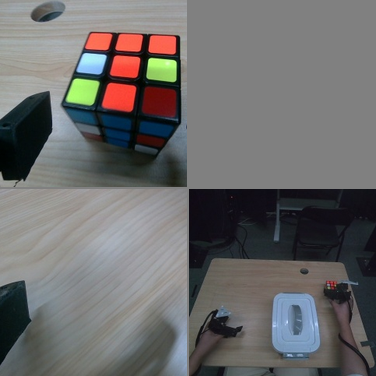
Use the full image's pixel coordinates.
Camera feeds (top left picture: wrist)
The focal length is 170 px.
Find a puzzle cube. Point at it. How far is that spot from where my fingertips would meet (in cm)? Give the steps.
Where the fingertips would meet: pixel (115, 103), depth ≈ 11.2 cm
Puzzle cube: pixel (124, 96), depth ≈ 8.6 cm
Ahead = object depth - fingertip depth = 8.6 - 11.2 = -2.6 cm
Right of the fingertips ≈ 0.2 cm
Down from the fingertips ≈ -0.5 cm
Straight-line distance = sqrt(ahead^2 + right^2 + down^2) = sqrt((-2.6)^2 + 0.2^2 + (-0.5)^2) = 2.7 cm
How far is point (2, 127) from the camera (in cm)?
6.1
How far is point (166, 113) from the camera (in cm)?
7.8
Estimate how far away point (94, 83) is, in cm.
7.9
